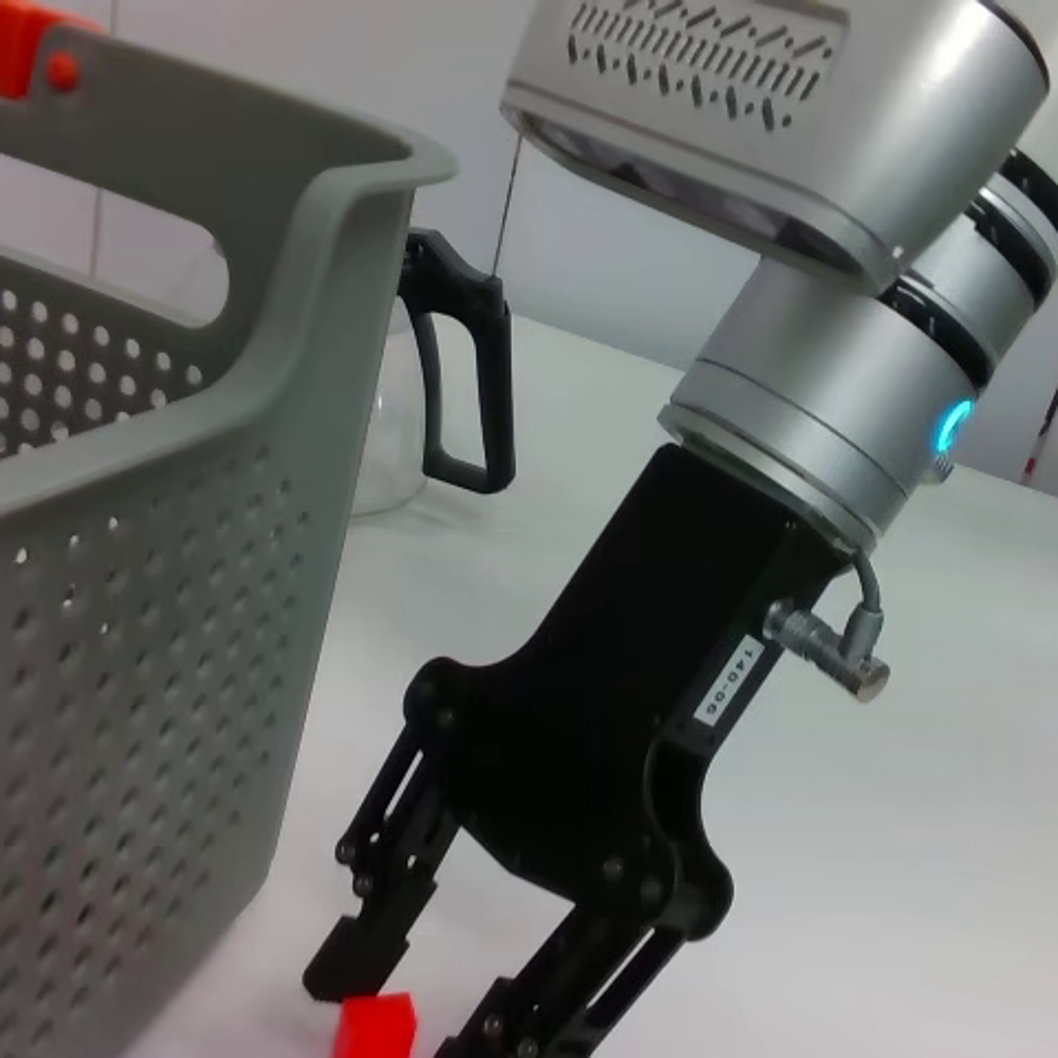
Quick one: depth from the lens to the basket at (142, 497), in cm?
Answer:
22.0 cm
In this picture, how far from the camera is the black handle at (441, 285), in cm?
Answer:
54.1 cm
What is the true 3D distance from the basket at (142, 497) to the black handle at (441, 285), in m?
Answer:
0.335 m
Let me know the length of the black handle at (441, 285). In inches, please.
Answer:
4.3 in
